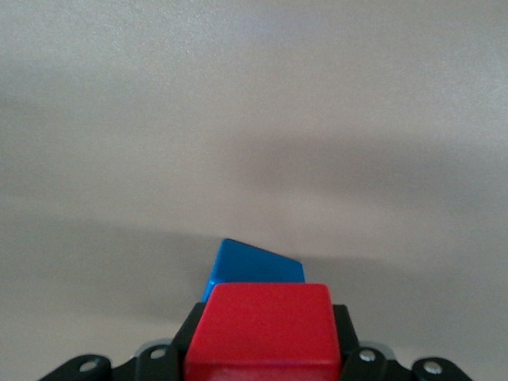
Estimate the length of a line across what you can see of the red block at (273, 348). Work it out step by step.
Physical size ≈ 4.9 cm
Endpoints: (189, 348), (338, 348)
Apparent size = 338 - 189 = 149 px
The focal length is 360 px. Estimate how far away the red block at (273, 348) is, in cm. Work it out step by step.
Depth = focal length * physical size / apparent size = 360 * 4.9 / 149 = 11.8 cm
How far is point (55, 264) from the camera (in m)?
0.207
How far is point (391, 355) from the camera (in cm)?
11.7
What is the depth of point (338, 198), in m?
0.206
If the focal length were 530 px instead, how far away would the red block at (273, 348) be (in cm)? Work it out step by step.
Depth = focal length * physical size / apparent size = 530 * 4.9 / 149 = 17.4 cm
